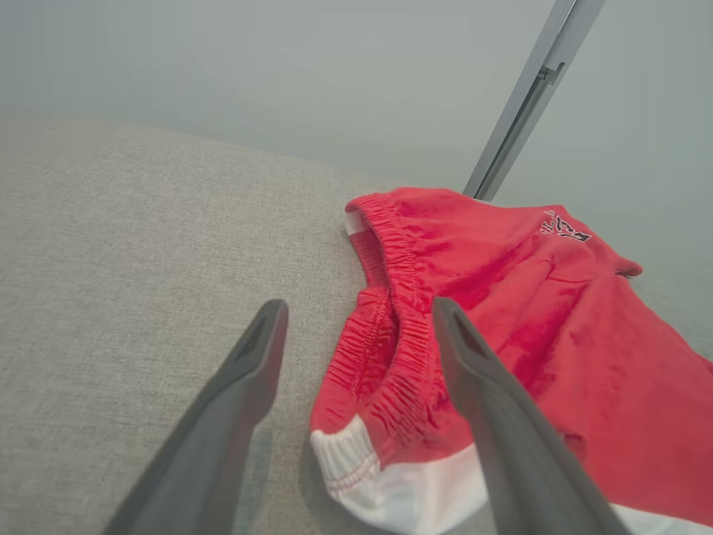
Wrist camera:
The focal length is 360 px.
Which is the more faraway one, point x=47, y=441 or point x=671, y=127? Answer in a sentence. Of point x=47, y=441 and point x=671, y=127, the one farther from the camera is point x=671, y=127.
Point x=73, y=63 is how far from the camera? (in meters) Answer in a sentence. The camera is separated from point x=73, y=63 by 0.539 meters.
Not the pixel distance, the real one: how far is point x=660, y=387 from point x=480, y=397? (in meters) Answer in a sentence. The 3D distance between point x=660, y=387 and point x=480, y=397 comes to 0.190 meters.
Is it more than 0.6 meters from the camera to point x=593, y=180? Yes
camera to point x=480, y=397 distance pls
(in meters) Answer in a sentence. Along the camera's viewing axis, point x=480, y=397 is 0.073 meters out.
